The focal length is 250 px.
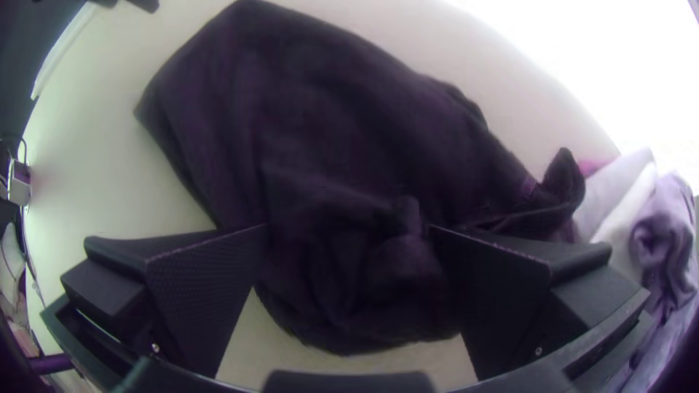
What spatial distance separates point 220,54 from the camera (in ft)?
0.52

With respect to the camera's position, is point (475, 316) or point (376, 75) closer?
point (475, 316)

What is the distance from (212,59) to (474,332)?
22.0cm

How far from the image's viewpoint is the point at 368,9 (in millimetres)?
234

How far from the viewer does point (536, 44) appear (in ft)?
0.79

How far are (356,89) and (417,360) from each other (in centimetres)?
19.2

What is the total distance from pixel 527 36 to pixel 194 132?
1.294 ft

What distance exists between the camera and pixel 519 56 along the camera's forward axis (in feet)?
0.75

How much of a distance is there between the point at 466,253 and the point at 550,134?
0.22 metres

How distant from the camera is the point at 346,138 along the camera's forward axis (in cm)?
13.1

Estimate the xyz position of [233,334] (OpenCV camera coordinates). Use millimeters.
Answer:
(-87, 125, 140)

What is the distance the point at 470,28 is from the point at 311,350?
0.35 m

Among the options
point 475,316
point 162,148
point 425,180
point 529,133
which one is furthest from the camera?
point 529,133

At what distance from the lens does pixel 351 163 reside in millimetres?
126

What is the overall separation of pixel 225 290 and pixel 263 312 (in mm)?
103

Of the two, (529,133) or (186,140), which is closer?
(186,140)

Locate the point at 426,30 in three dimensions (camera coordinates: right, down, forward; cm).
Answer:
(8.0, -14.5, 22.8)

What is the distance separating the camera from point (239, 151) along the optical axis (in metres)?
0.13

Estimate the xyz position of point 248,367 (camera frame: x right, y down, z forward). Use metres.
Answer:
(-0.077, 0.153, 0.132)

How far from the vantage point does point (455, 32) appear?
0.23 metres

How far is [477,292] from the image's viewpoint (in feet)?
0.21

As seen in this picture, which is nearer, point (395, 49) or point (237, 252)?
point (237, 252)

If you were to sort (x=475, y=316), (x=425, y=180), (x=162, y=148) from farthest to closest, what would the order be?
(x=162, y=148) → (x=425, y=180) → (x=475, y=316)
